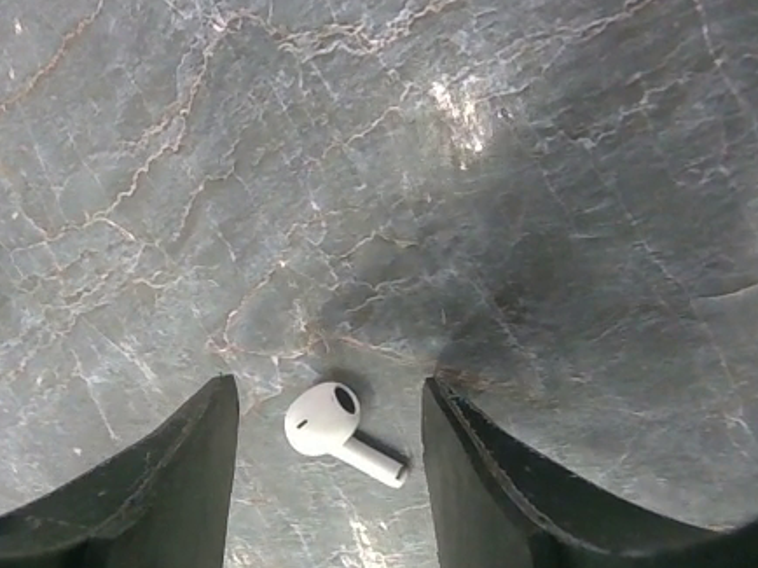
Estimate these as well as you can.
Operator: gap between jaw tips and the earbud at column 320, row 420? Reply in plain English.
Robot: The gap from the gripper tips to the earbud at column 320, row 420 is around 1.3 cm.
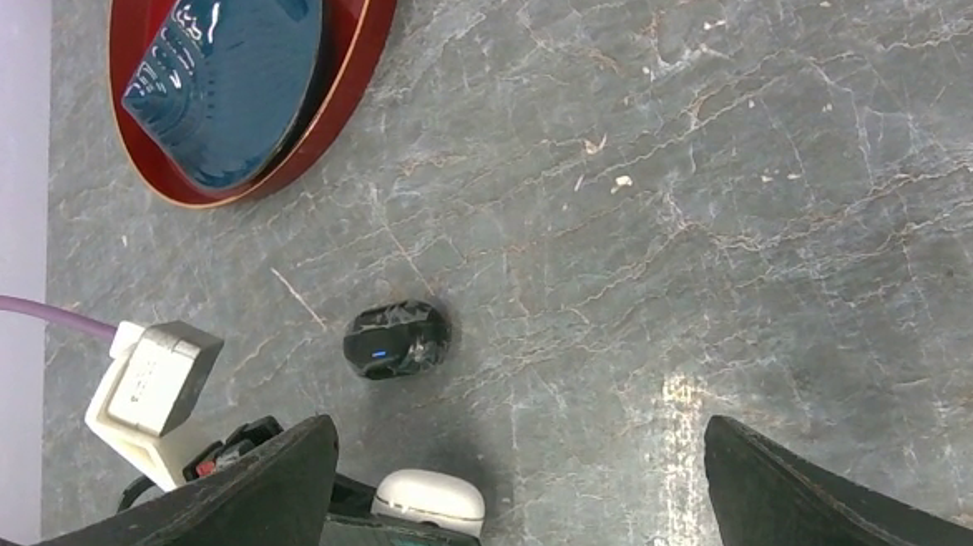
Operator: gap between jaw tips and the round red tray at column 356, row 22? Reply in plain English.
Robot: The gap from the gripper tips to the round red tray at column 356, row 22 is around 33.8 cm.
